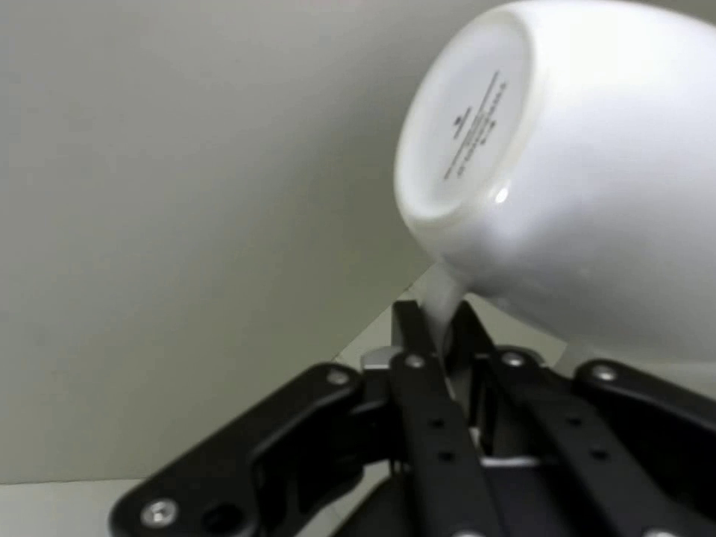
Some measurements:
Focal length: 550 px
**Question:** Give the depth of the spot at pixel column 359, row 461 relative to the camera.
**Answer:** Its depth is about 0.124 metres.

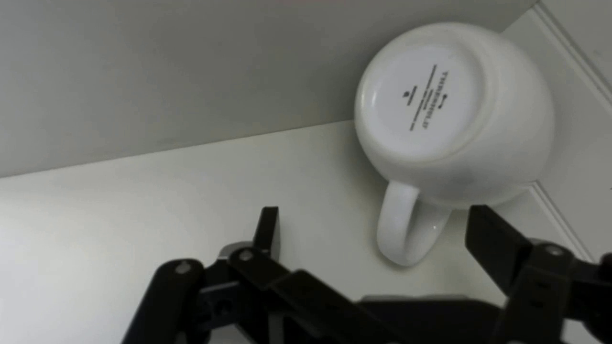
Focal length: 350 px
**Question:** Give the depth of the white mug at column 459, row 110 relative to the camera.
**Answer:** Its depth is about 0.153 metres.

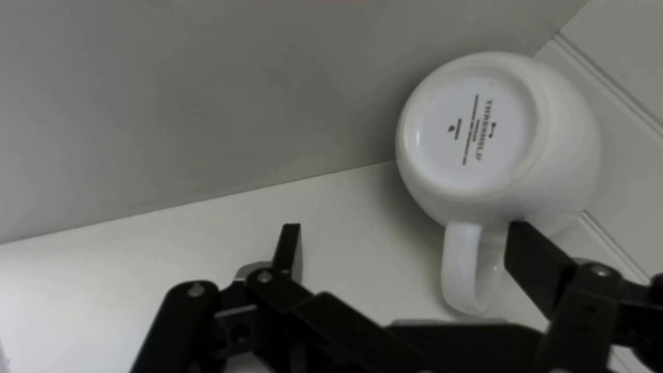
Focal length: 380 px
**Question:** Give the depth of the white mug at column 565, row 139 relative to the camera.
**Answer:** Its depth is about 0.156 metres.

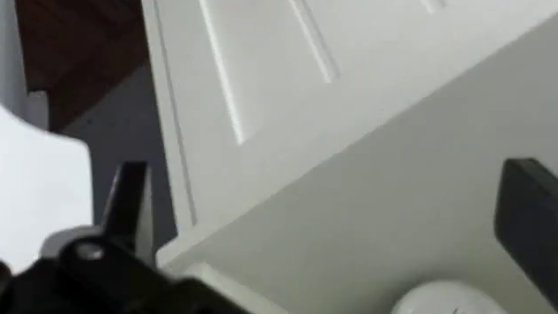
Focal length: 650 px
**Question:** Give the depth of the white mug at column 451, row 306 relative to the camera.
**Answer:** Its depth is about 0.431 metres.

